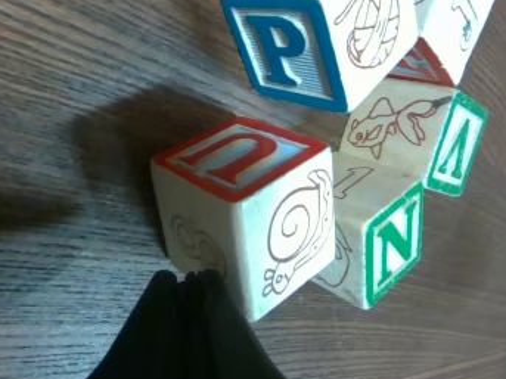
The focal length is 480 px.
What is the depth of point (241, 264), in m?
0.092
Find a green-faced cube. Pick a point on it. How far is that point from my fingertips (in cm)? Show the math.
Where the fingertips would meet: at (184, 294), depth ~ 9.5 cm
Green-faced cube: at (413, 131), depth ~ 14.0 cm
Forward = object depth - fingertip depth = 14.0 - 9.5 = 4.5 cm
Right of the fingertips ~ 6.7 cm
Down from the fingertips ~ -3.2 cm
Total distance = sqrt(forward**2 + right**2 + down**2) = sqrt(4.5**2 + 6.7**2 + (-3.2)**2) = 8.7 cm
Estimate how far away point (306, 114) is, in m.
0.143
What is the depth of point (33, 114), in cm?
9.1
